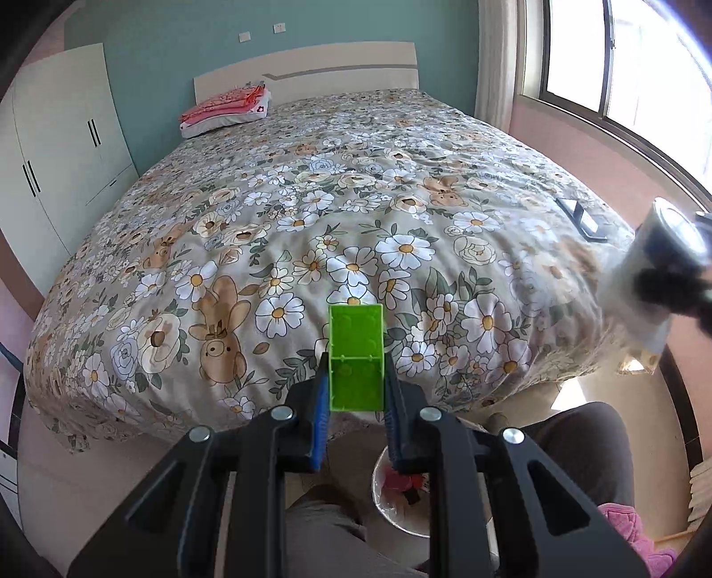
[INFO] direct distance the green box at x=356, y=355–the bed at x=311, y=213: 432 millimeters
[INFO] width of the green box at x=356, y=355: 22 millimeters
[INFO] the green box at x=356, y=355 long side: 45 millimeters
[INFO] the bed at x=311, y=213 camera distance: 490 millimeters
